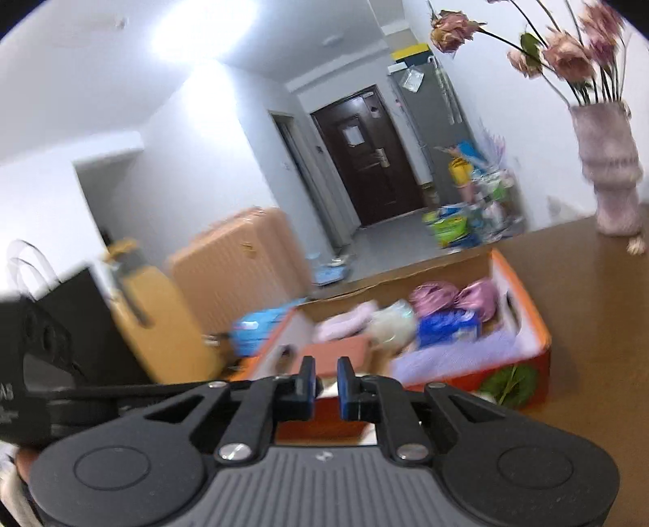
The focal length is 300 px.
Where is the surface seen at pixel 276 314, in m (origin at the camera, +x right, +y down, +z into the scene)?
(-0.089, 0.038, 0.539)

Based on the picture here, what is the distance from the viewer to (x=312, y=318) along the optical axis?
50.5 cm

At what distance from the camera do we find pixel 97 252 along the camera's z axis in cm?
227.7

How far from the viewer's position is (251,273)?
0.61m

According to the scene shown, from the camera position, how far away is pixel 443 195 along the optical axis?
276.3 centimetres

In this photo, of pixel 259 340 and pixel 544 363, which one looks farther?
pixel 259 340

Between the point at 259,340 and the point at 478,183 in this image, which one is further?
the point at 478,183

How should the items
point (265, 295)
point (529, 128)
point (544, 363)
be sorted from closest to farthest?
1. point (544, 363)
2. point (265, 295)
3. point (529, 128)

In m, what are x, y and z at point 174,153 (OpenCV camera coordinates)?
(-1.694, -1.566, 2.817)

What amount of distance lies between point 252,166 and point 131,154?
174.2 cm

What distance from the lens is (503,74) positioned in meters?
0.99

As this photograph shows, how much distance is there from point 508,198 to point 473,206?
0.55 meters

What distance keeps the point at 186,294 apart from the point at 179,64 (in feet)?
9.24

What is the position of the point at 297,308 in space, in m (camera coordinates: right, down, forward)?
(-0.047, 0.026, 0.503)

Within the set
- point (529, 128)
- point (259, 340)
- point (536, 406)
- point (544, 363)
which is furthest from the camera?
point (529, 128)

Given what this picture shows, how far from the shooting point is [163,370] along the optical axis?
502 millimetres

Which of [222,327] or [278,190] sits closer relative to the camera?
[222,327]

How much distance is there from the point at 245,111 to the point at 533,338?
3.29m

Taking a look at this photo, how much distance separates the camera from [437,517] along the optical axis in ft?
0.12

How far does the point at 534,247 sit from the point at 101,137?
3845mm

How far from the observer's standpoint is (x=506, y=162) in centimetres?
162.6

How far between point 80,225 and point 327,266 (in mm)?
2661

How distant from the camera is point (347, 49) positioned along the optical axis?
125.50 inches
